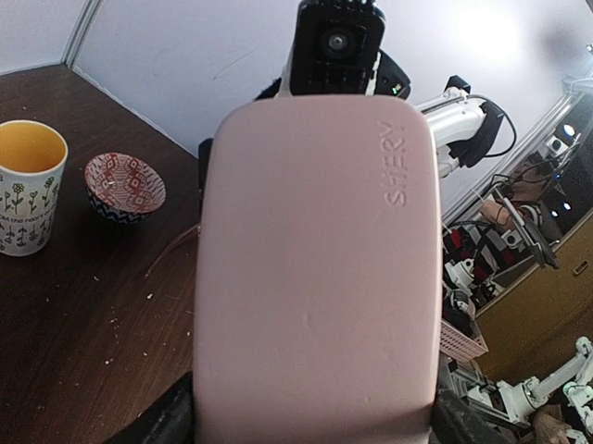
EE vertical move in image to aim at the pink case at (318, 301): up
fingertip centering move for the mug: left: 28.4 centimeters and up: 5.5 centimeters
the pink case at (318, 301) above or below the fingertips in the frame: above
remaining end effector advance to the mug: 18.4 centimeters
